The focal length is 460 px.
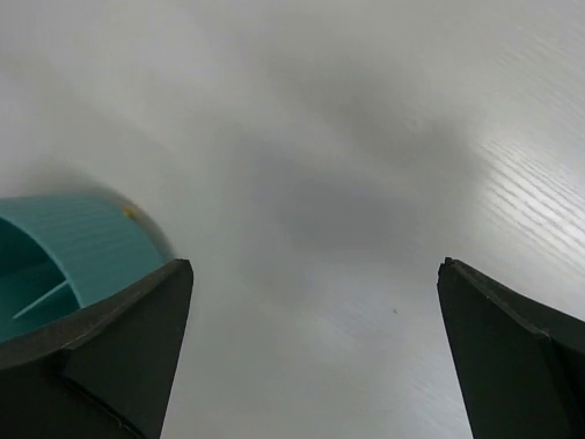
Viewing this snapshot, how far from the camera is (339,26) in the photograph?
0.855 ft

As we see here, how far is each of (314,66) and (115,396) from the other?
0.22m

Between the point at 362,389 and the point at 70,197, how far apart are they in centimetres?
22.1

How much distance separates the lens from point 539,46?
0.23 metres

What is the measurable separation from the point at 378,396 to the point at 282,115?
0.19 m

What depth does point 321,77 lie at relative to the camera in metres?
0.27

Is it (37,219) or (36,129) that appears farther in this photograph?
(36,129)

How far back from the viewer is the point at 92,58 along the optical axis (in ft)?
1.03

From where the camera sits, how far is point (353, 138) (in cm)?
26.8

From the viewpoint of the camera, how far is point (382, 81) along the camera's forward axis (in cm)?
25.8

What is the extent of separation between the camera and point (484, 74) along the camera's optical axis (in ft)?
0.79

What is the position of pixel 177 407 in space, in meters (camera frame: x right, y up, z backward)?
(-0.082, -0.134, -0.336)

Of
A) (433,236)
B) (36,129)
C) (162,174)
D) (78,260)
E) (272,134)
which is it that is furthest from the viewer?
(36,129)

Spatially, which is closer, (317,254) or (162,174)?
(317,254)

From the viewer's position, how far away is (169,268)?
135 millimetres

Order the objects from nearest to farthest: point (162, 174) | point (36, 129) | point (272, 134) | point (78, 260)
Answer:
1. point (78, 260)
2. point (272, 134)
3. point (162, 174)
4. point (36, 129)

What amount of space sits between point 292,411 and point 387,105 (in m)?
0.21

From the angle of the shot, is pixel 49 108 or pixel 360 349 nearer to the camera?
pixel 360 349

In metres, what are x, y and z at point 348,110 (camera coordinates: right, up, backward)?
(0.033, 0.065, -0.267)

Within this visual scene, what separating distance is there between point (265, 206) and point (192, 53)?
10.8 centimetres

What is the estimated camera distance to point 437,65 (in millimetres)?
248

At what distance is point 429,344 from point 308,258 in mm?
90

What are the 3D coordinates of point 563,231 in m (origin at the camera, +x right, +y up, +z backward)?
(0.150, -0.006, -0.241)
